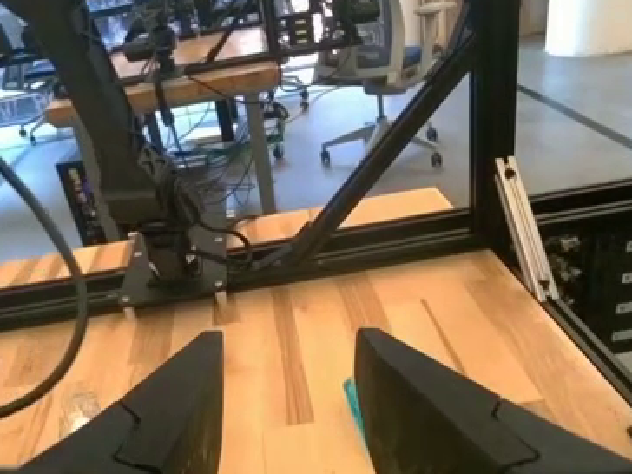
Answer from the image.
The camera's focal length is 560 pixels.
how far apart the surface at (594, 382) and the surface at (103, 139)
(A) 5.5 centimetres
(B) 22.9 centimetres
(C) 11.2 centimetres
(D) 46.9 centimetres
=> (D) 46.9 centimetres
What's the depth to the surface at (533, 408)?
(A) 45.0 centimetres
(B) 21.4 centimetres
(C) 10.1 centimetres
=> (A) 45.0 centimetres
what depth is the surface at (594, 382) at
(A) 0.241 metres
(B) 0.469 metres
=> (B) 0.469 metres
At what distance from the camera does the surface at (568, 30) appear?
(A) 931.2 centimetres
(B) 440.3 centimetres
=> (B) 440.3 centimetres
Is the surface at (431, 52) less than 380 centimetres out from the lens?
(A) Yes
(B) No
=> (A) Yes
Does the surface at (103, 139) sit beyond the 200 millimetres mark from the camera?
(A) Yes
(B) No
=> (A) Yes
